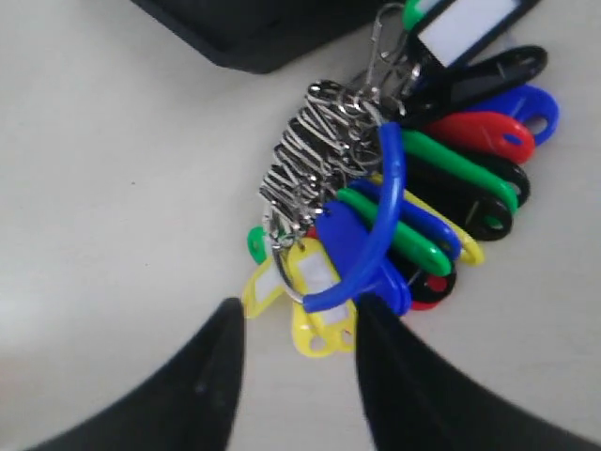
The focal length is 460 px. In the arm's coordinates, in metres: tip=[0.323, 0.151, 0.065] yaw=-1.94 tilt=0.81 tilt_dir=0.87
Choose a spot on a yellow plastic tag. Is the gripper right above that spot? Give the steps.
Yellow plastic tag: pixel (324, 324)
Where the gripper would land: (419, 283)
Offset right in the picture ≈ -0.035 m
Offset up in the picture ≈ -0.022 m
Picture right, in the arm's axes = (cos(yaw), sin(yaw)) = (cos(-1.94), sin(-1.94)) = (-0.361, -0.933)
Picture up, in the arm's axes = (-sin(yaw), cos(yaw)) = (0.933, -0.361)
Move = offset right × picture right + offset up × picture up = -0.035 × (-0.361, -0.933) + (-0.022) × (0.933, -0.361) = (-0.008, 0.041) m
Goal = tip + move = (0.323, 0.151) + (-0.008, 0.041) = (0.315, 0.192) m
Distance to move = √((-0.008)² + 0.041²) = 0.042 m
Lined up (within 0.02 m)? 0.042 ≥ 0.02, so no
